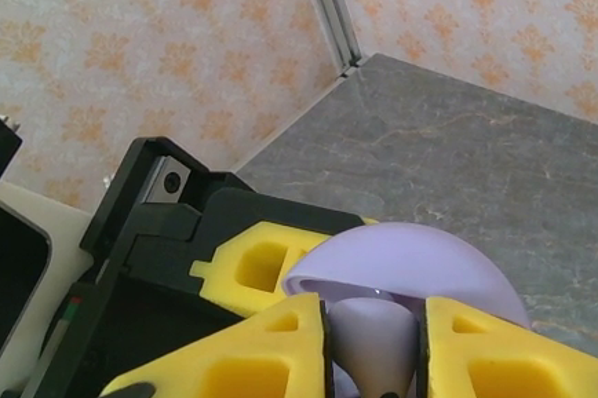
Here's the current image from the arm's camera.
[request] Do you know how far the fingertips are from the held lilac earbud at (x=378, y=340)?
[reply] The held lilac earbud at (x=378, y=340) is 0.5 cm away.
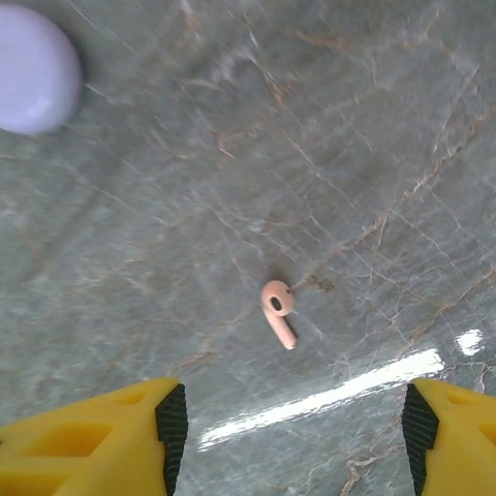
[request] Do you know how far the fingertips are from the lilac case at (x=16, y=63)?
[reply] The lilac case at (x=16, y=63) is 16.6 cm away.
